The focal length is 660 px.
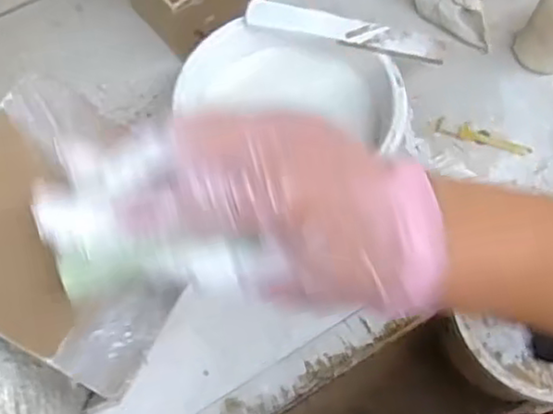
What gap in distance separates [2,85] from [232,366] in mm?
419

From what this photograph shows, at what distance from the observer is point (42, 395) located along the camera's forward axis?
28.4 centimetres

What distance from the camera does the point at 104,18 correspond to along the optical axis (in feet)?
2.690

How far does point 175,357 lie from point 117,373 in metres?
0.349

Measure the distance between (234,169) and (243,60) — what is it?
479 millimetres

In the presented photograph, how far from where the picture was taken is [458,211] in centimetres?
27.4

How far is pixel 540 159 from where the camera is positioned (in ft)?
2.286

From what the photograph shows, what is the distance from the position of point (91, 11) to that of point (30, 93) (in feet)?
1.868

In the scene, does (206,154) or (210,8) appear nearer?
(206,154)

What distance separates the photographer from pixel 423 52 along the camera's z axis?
63.4cm

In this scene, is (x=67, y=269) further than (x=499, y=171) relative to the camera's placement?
No

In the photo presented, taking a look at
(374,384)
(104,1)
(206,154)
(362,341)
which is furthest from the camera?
(374,384)

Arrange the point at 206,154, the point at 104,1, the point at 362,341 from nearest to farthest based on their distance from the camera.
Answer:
the point at 206,154, the point at 362,341, the point at 104,1

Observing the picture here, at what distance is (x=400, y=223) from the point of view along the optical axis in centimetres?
24.9

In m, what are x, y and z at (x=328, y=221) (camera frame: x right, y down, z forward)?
(0.019, 0.005, 0.236)

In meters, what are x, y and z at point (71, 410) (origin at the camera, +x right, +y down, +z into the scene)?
(-0.093, 0.093, 0.302)

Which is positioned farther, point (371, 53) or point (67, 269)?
point (371, 53)

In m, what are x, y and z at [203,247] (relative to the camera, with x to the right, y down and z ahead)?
(-0.028, 0.016, 0.253)

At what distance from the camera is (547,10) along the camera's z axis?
0.687 meters

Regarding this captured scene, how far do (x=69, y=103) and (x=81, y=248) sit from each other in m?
0.084

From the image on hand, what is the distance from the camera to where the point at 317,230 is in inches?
9.23

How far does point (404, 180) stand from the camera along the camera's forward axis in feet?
0.861

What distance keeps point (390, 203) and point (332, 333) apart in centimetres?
39.8
